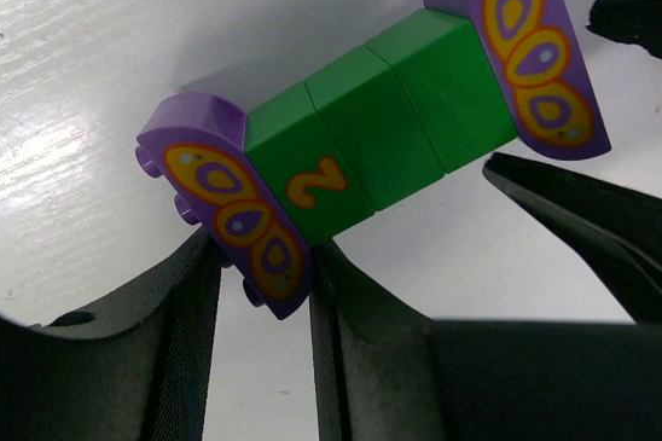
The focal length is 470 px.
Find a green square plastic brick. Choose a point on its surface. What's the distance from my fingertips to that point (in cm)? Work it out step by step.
Where the fingertips would meet: at (264, 229), depth ≈ 14.9 cm
Green square plastic brick: at (364, 109), depth ≈ 10.6 cm
Ahead = object depth - fingertip depth = 10.6 - 14.9 = -4.3 cm
Right of the fingertips ≈ 2.4 cm
Down from the fingertips ≈ -3.2 cm
Distance = √(ahead² + right² + down²) = √((-4.3)² + 2.4² + (-3.2)²) = 5.9 cm
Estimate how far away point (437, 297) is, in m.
0.212
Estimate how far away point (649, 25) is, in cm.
11.1
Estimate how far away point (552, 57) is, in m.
0.103
